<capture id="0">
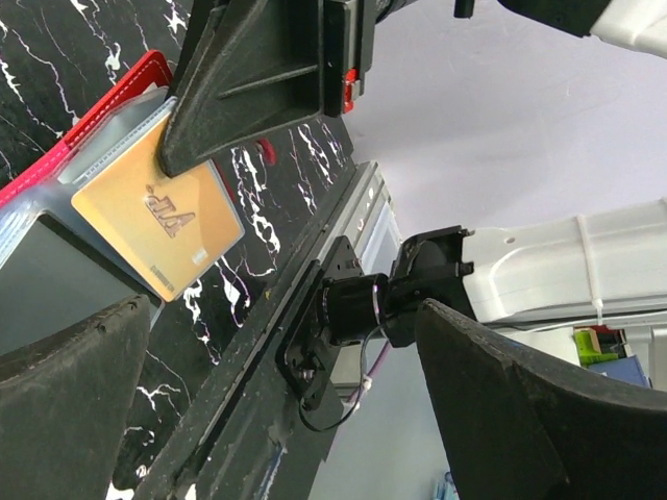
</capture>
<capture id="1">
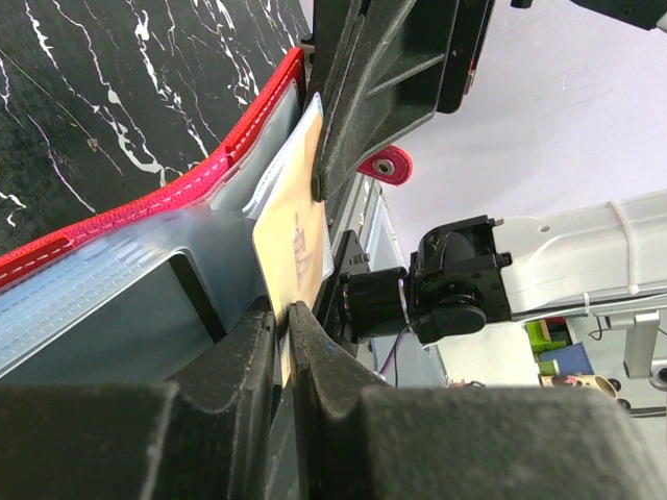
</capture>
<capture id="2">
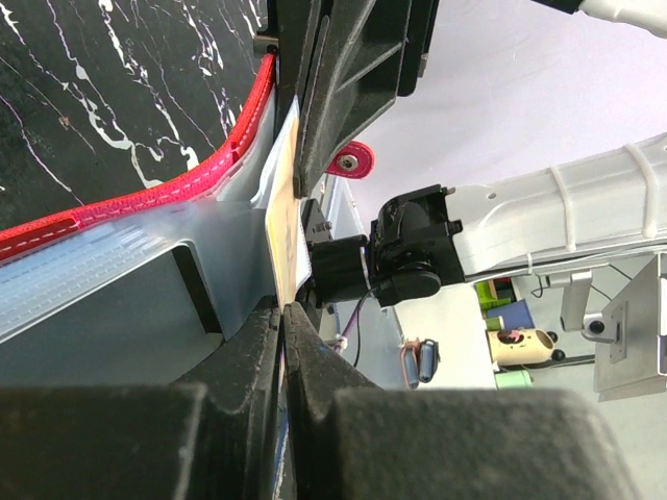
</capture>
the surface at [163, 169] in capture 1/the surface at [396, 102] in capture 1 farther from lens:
surface at [163, 169] in capture 1
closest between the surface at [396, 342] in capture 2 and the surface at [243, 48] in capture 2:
surface at [243, 48] in capture 2
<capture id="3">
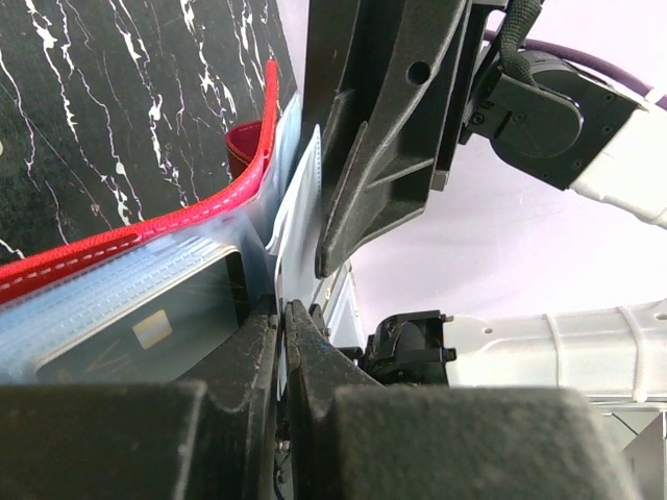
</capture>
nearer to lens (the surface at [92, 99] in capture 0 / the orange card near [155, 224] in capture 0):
orange card near [155, 224] in capture 0
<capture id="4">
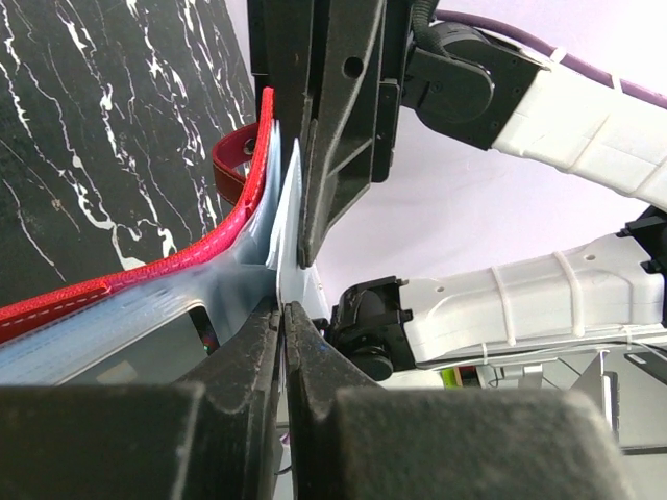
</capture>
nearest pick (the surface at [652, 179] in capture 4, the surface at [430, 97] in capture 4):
surface at [430, 97] in capture 4
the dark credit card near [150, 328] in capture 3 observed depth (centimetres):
11
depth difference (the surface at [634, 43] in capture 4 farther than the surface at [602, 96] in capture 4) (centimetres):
28
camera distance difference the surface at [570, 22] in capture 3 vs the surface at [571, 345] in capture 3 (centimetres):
17
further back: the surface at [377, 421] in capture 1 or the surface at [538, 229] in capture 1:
surface at [538, 229] in capture 1
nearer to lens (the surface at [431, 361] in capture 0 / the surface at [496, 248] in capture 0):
surface at [431, 361] in capture 0
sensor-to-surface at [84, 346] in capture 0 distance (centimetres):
10
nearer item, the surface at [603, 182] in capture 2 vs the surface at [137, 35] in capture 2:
surface at [137, 35] in capture 2
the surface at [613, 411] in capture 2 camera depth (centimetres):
253
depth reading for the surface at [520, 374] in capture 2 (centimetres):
277
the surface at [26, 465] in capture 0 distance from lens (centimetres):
7
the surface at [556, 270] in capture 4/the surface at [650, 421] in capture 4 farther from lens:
surface at [650, 421] in capture 4
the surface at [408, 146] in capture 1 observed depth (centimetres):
65
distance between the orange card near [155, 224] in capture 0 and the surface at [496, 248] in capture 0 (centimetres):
27
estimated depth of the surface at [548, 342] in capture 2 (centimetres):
285
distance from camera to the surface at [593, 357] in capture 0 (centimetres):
288
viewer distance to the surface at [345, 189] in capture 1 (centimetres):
55
